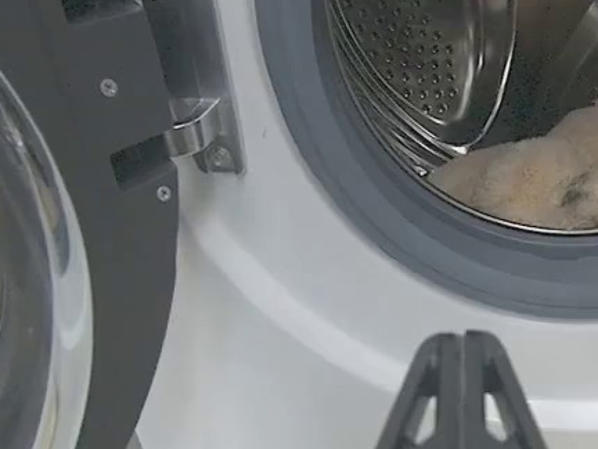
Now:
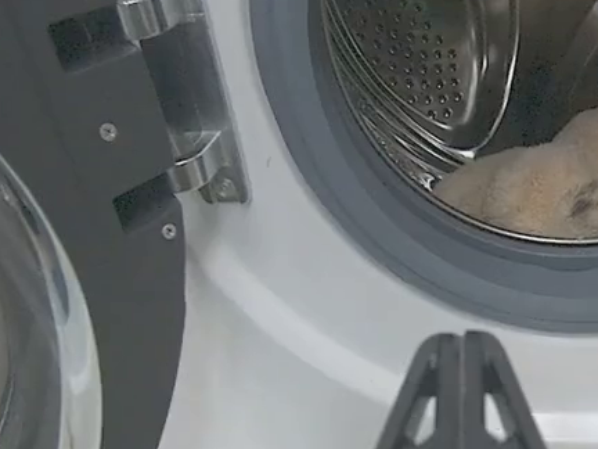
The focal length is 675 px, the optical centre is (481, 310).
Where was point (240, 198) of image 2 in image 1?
[235, 169]
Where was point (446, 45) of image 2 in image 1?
[443, 40]
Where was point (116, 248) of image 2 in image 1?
[114, 204]
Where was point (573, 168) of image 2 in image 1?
[565, 161]
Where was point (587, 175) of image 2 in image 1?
[578, 167]
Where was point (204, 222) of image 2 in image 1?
[197, 190]
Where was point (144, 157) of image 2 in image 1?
[142, 117]
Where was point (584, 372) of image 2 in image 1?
[570, 359]
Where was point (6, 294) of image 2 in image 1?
[0, 236]
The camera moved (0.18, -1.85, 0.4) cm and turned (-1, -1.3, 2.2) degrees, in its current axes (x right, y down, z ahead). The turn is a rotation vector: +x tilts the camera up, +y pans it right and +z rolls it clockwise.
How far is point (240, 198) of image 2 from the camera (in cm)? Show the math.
Same point in image 1: (235, 169)
Lens distortion: small
With the camera's turn undone = (235, 169) rotated by (1, 1.3, -2.2) degrees = (246, 167)
Parallax in y = 167 − 198 = -31 px
Pixels from centre = 167 − 310 = -143 px
Depth = (focal length × move down − pixels from centre × move ahead) ÷ parallax = (675 × (-1.85) − (-143) × 0.4) ÷ (-31) = (-1248.75 − (-57.2)) ÷ (-31) = -1191.55 ÷ (-31) = 38.4 cm
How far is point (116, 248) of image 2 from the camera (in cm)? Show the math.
Same point in image 1: (114, 204)
Lens distortion: small
With the camera's turn undone = (114, 204) rotated by (1, 1.3, -2.2) degrees = (129, 207)
Parallax in y = 207 − 248 = -41 px
Pixels from centre = 207 − 310 = -103 px
Depth = (focal length × move down − pixels from centre × move ahead) ÷ parallax = (675 × (-1.85) − (-103) × 0.4) ÷ (-41) = (-1248.75 − (-41.2)) ÷ (-41) = -1207.55 ÷ (-41) = 29.5 cm
